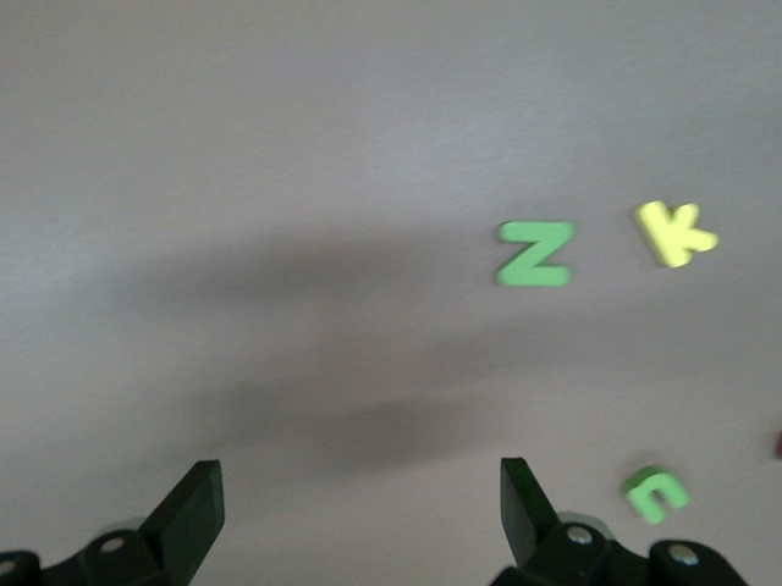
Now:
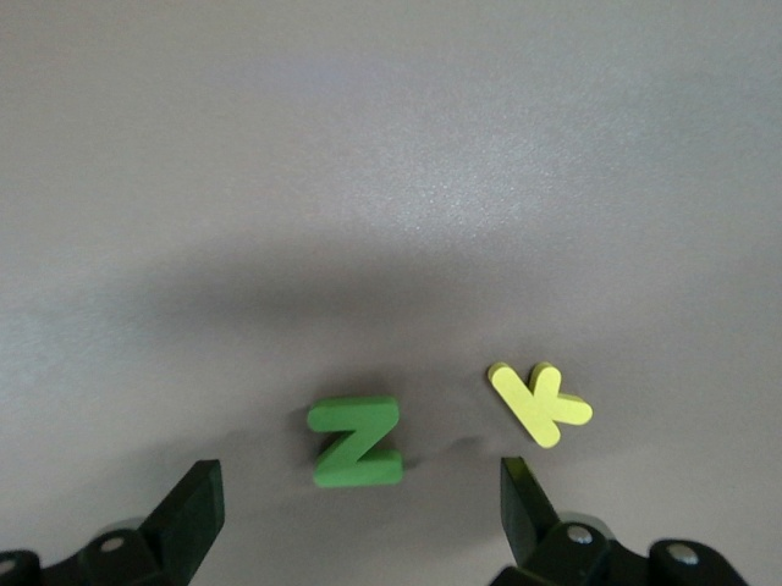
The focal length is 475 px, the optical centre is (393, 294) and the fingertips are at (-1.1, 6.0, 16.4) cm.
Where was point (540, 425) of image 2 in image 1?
[675, 249]
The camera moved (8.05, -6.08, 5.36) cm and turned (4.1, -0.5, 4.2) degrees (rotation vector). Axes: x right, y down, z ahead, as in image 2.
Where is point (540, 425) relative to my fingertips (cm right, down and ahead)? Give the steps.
Match in image 1: (675, 249)
Lens distortion: small
With the camera's turn undone = (675, 249) rotated by (-4.1, 0.5, -4.2) degrees = (676, 262)
Disparity in y = 262 - 425 = -163 px
Pixels from centre = 262 - 294 = -32 px
Depth = (focal length · move down - pixels from centre · move ahead) / disparity = (475 · (-6.08) - (-32) · 5.36) / (-163) = (-2888 - (-171.52)) / (-163) = -2716.48 / (-163) = 16.7 cm
Right of the camera = (x - centre x) · depth / focal length = (540 - 393) · 16.7 / 475 = 5.2 cm
Down from the camera = (y - centre y) · depth / focal length = (425 - 294) · 16.7 / 475 = 4.6 cm
From the fingertips = (right, down, depth) - fingertips = (5.2, 4.6, 16.7) - (-1.1, 6.0, 16.4) = (6.3, -1.4, 0.3) cm
Between the fingers? no
